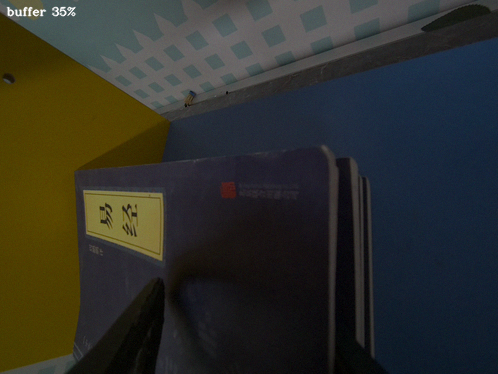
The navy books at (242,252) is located 34 millimeters from the end effector's fingertips.
